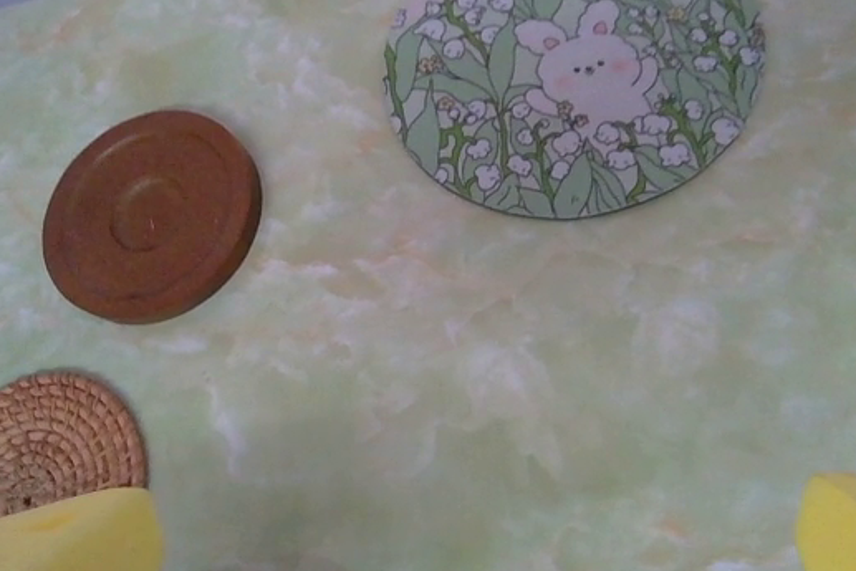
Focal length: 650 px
To line up with the gripper, the rattan coaster near column 53, row 439 must be moved to the right in this image.
In image coordinates, the gripper lies on the following side of the bunny-print coaster near column 577, row 60: left.
In this photo, the way the brown coaster near column 153, row 215 must go, left or right, to reach the bunny-print coaster near column 577, row 60 is right.
Considering only the image's vertical axis, the way the brown coaster near column 153, row 215 lies from the bunny-print coaster near column 577, row 60 is down.
In image terms, the vertical direction the brown coaster near column 153, row 215 must move to reach the rattan coaster near column 53, row 439 is down.
